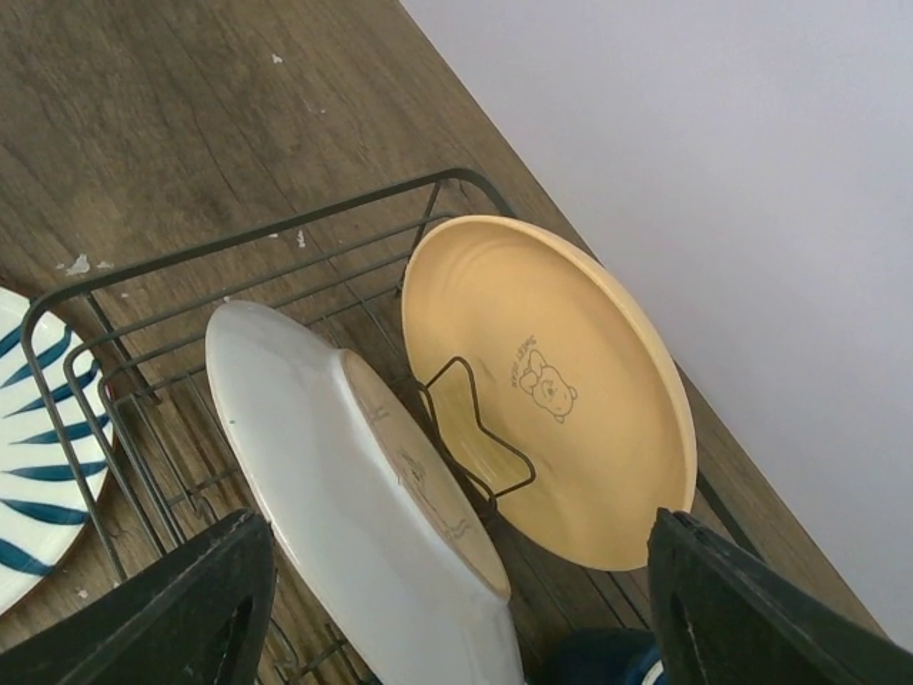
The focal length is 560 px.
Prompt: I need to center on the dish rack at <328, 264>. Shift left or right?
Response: Left, I think.

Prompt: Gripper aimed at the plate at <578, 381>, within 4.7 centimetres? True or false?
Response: false

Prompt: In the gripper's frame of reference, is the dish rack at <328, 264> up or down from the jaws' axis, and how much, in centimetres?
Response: Shift 4.9 centimetres down.

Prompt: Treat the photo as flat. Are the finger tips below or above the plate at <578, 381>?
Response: The finger tips appear below the plate at <578, 381> in the photo.

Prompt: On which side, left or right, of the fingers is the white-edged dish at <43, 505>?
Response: Looks like left.

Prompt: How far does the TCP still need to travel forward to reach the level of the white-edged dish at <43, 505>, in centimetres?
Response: I'd say 14.2 centimetres.

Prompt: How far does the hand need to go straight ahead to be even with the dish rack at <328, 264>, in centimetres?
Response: 32.0 centimetres in the pointing direction.

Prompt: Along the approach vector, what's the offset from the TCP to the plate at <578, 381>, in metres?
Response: Roughly 0.175 metres ahead of the tips.

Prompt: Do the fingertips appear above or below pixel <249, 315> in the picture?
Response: The fingertips appear below pixel <249, 315> in the picture.

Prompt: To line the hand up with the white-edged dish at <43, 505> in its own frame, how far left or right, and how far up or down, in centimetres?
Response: Shift 21.1 centimetres left and 12.1 centimetres down.

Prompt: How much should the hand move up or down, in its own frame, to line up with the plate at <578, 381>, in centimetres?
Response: Move 6.5 centimetres down.

